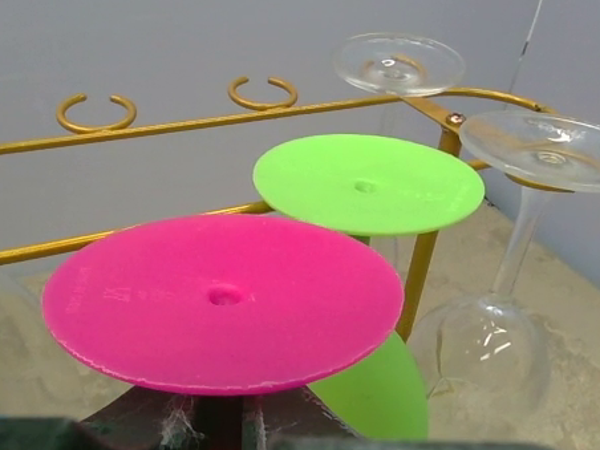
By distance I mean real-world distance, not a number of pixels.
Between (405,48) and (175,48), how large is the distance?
0.331m

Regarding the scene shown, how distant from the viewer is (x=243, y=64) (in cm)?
59.4

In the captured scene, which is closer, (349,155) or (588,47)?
(349,155)

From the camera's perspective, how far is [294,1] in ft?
1.906

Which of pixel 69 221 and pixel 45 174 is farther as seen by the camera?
pixel 69 221

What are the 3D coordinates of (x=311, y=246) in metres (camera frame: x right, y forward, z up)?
(0.002, 0.123, -0.005)

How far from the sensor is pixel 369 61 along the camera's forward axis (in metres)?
0.284

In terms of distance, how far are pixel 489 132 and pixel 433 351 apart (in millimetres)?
106

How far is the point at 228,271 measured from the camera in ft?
0.370

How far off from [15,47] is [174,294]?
1.591 ft

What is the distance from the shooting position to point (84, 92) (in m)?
0.529

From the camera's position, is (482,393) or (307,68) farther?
(307,68)

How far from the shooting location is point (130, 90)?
0.552 metres

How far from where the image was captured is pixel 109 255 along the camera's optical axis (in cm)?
11.5

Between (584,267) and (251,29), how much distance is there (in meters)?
0.549

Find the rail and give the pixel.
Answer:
[165, 125]

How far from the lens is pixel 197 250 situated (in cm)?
12.0

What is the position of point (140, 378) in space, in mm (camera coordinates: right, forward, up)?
(-25, 79, -24)
